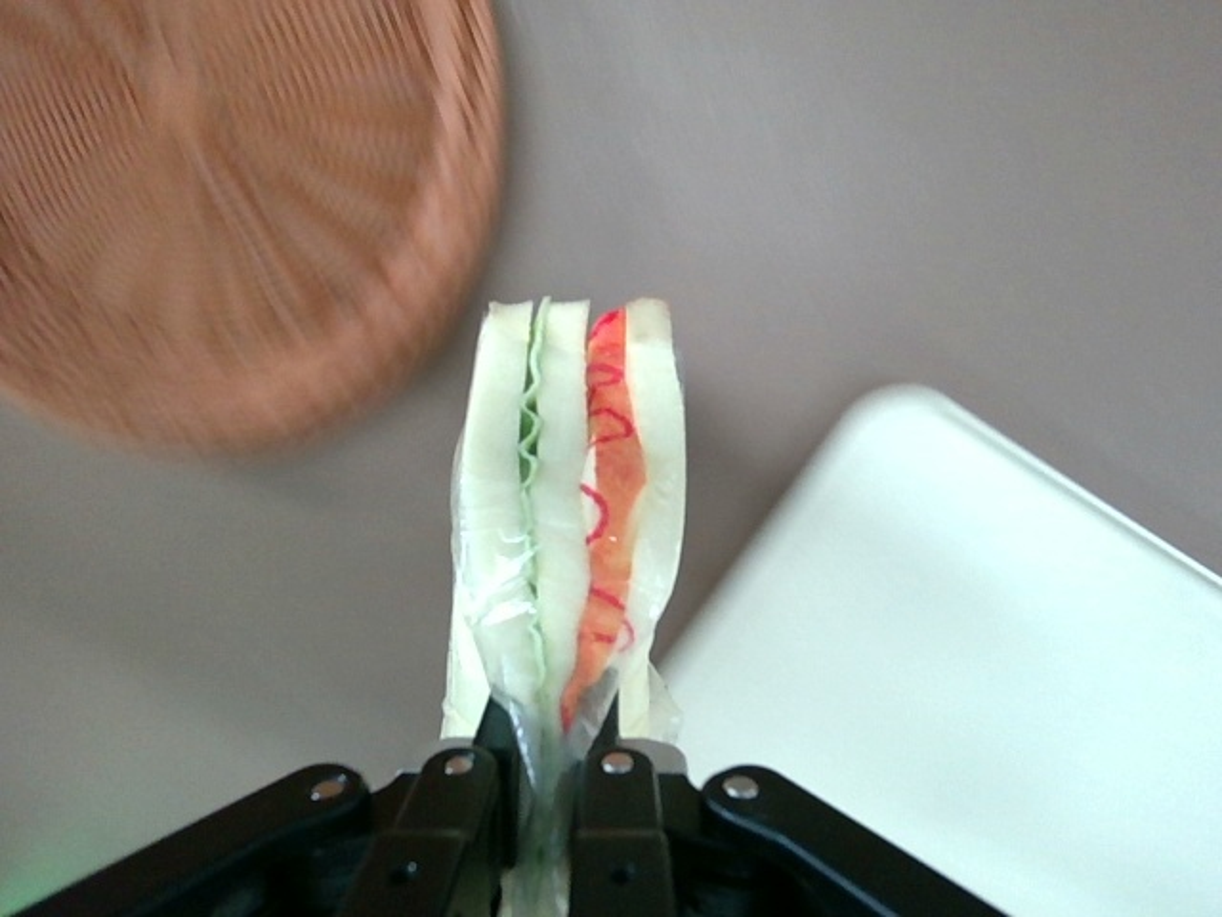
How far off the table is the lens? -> roughly 36 centimeters
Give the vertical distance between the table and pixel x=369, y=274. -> roughly 2 centimeters
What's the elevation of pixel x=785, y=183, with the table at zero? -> roughly 0 centimeters
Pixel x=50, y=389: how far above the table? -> roughly 5 centimeters
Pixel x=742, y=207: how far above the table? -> roughly 0 centimeters
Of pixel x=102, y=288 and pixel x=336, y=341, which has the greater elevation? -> pixel x=336, y=341
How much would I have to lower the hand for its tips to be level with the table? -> roughly 21 centimeters
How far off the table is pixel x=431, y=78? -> roughly 2 centimeters
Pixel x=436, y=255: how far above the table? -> roughly 6 centimeters
